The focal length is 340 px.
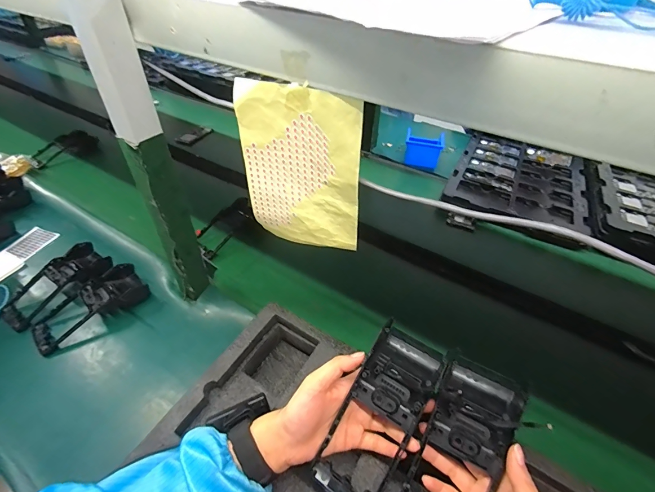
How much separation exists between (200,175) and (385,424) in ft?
2.566

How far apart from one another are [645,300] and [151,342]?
3.331 feet

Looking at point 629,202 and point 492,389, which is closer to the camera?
point 492,389

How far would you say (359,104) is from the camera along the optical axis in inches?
10.53

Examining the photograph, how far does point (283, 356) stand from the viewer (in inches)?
20.88

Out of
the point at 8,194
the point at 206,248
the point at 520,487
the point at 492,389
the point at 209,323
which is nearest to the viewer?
the point at 520,487

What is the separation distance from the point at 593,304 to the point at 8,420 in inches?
45.71

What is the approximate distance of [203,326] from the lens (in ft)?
1.929

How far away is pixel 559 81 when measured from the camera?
18.7 cm

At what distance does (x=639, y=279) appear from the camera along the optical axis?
2.393 feet

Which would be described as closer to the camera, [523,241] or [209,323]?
[209,323]

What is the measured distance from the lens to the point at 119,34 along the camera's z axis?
35.3 cm

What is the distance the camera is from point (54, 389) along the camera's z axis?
508 mm

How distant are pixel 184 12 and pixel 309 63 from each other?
13.8 cm

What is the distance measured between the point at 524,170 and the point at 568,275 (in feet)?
1.079

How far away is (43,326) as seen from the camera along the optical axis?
0.580 m

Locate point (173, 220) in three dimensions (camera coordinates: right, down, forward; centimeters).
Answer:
(-22.6, -3.8, 50.2)

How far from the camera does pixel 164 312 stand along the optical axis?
60.0 cm

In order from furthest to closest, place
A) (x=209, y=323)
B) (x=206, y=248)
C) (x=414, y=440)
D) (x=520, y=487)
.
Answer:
(x=206, y=248) → (x=209, y=323) → (x=414, y=440) → (x=520, y=487)

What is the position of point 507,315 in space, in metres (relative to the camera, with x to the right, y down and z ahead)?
(0.324, 0.125, 0.614)

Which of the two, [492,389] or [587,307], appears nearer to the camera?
[492,389]

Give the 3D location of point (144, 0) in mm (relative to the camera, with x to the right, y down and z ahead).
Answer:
(-178, -239, 332)

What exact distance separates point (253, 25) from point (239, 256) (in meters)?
0.511
